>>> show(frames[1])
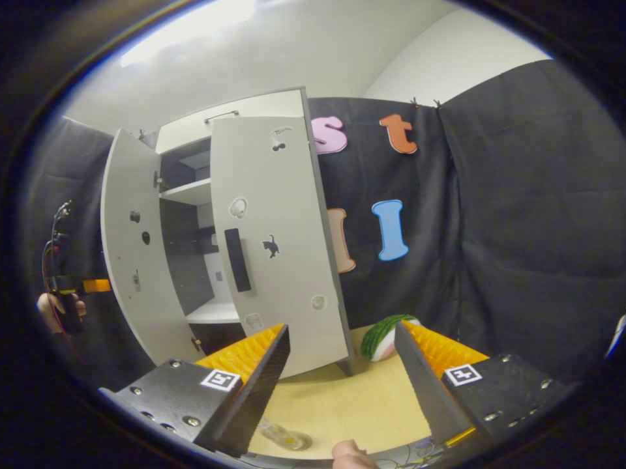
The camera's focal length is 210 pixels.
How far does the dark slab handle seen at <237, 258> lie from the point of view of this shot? Estimated at 16.8 inches.
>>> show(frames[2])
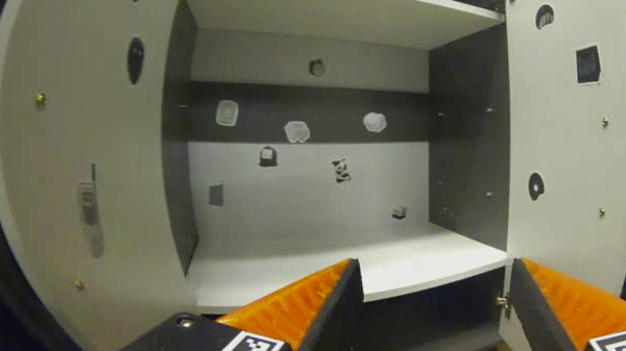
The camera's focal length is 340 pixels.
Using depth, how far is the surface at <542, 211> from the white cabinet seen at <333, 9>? It's about 17.7 inches.
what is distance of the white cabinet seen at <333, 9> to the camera I'd say 17.7 inches.
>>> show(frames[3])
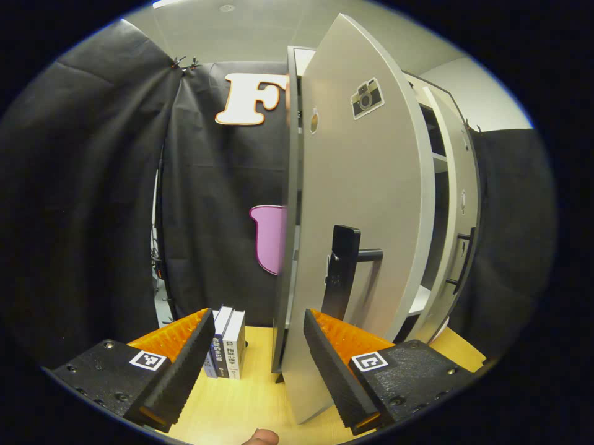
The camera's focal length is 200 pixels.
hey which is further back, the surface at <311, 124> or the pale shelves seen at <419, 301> The pale shelves seen at <419, 301> is further away.
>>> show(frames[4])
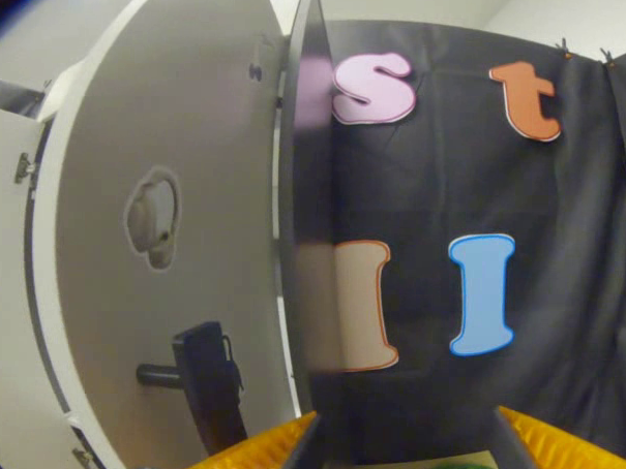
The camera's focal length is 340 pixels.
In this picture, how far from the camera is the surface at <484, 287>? Roughly 25.3 inches from the viewpoint.
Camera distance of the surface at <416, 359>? I'd estimate 25.8 inches.
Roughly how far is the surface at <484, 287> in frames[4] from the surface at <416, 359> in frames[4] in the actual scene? 9.4 inches or so.
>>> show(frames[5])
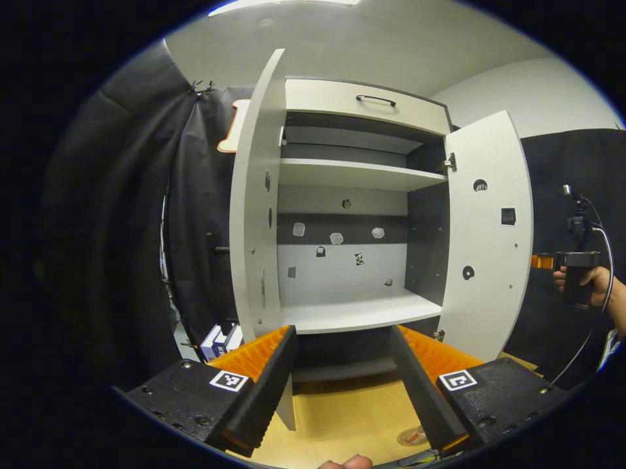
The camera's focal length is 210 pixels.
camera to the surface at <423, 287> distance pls I'd estimate 24.0 inches.
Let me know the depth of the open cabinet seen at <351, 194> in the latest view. Its depth is about 28.5 inches.
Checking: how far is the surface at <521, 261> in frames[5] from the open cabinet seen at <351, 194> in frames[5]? Estimated: 23.1 inches.
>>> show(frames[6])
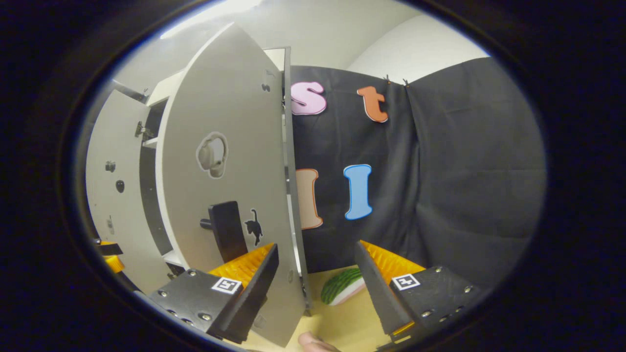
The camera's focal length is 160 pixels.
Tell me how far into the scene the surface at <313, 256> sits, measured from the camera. Depth: 29.4 inches.
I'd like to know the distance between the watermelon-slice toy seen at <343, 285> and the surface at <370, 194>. Straight line: 20.7 inches.
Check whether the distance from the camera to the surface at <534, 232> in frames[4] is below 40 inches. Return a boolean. true
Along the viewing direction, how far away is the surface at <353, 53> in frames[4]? It's about 28.0 inches away.
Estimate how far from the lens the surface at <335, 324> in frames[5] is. 19.0 inches, roughly.
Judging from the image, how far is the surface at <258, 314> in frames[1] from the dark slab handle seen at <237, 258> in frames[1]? They're about 6.2 inches apart.
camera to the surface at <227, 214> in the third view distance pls Close to 25.4 inches.
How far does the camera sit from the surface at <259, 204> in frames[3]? Close to 25.8 inches.
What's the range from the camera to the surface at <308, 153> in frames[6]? That's 27.4 inches.
